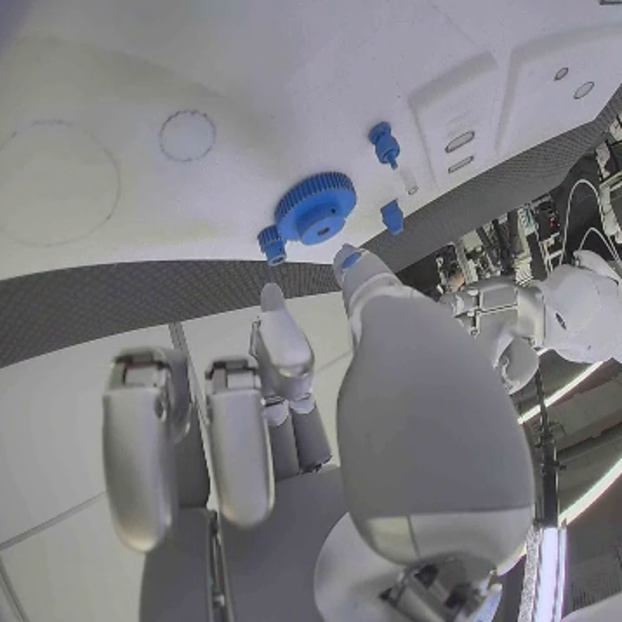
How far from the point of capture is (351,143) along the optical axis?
0.128 metres

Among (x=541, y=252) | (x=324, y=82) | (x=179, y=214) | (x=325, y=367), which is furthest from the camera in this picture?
(x=541, y=252)

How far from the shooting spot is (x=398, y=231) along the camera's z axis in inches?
8.91

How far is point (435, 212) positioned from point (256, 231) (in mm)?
254

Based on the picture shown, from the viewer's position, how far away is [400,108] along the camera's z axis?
4.26 inches

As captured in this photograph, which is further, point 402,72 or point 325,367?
point 325,367

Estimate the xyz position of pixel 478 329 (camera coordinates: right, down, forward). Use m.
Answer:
(0.185, 0.014, 0.218)

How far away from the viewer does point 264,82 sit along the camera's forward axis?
0.250 feet

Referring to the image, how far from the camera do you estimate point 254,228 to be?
6.93 inches

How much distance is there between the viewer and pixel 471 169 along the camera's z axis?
0.187m

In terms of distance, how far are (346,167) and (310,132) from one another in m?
0.046

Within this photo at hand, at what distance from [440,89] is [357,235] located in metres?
0.179

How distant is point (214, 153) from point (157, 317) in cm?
17.7

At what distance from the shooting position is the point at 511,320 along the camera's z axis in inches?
7.80

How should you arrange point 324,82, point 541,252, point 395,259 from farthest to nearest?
point 541,252
point 395,259
point 324,82

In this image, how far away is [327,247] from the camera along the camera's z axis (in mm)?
260

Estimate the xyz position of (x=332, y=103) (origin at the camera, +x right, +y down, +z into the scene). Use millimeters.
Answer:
(8, -80, 97)

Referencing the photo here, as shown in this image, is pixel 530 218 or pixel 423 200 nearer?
pixel 423 200

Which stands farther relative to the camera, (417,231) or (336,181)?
(417,231)

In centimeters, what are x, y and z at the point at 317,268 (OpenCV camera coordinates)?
(0.8, -4.6, 31.5)

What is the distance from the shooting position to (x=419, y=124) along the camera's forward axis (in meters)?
0.119

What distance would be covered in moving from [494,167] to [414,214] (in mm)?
116

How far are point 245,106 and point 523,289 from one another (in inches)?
11.35
